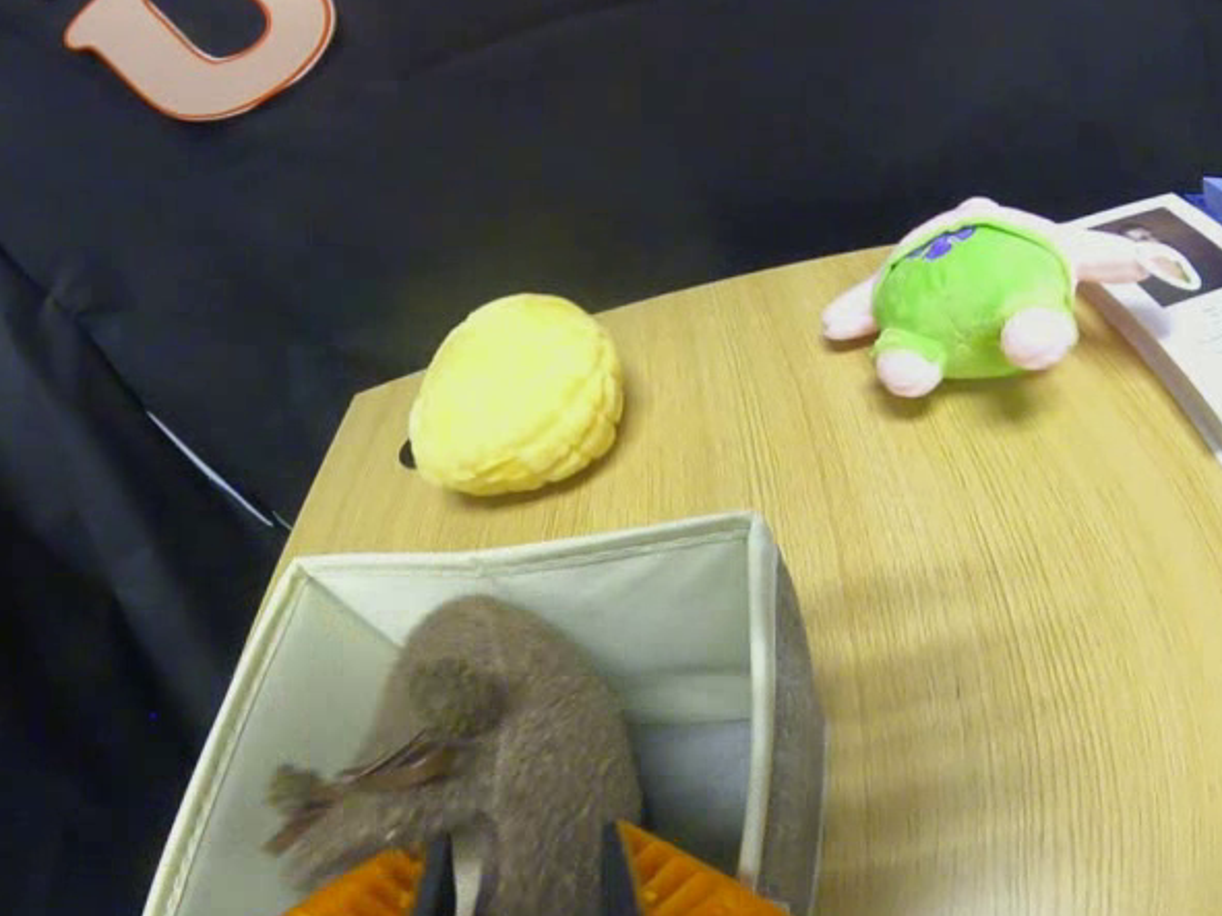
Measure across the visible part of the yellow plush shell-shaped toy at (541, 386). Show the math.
True span ≈ 16.3 cm
Edge pixels: (403, 433), (621, 360)
Apparent span = √((621 − 403)² + (433 − 360)²) = 230 px
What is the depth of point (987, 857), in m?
0.22
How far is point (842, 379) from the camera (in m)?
0.42
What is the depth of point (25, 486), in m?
0.69
